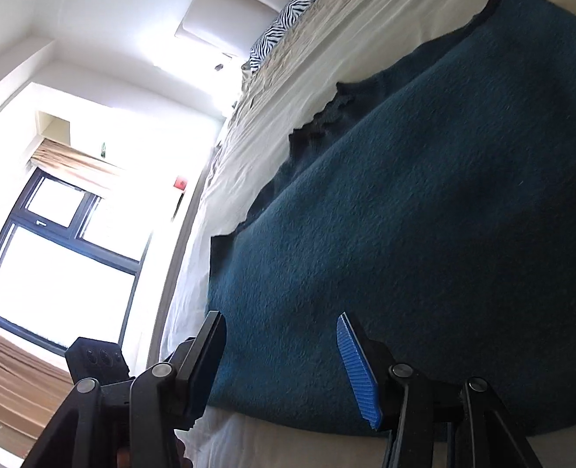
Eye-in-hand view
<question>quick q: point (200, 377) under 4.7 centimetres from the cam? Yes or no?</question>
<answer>No</answer>
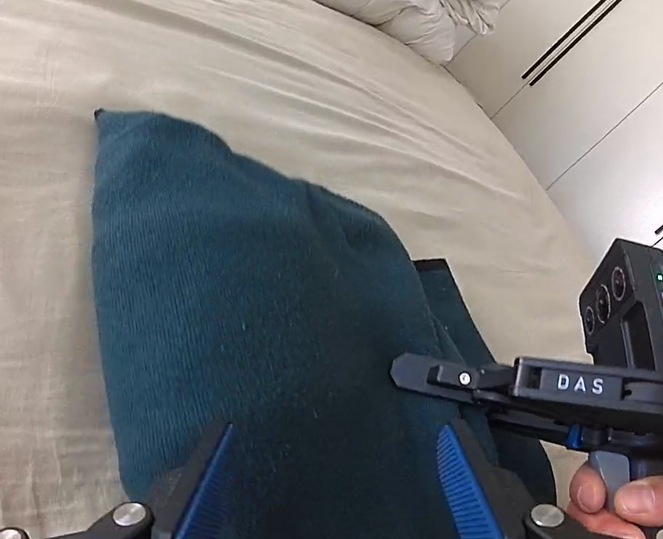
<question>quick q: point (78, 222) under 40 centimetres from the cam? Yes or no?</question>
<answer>Yes</answer>
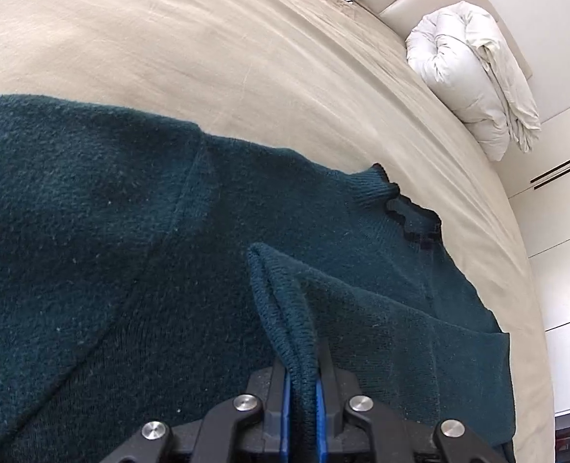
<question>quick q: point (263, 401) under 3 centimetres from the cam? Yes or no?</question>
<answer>No</answer>
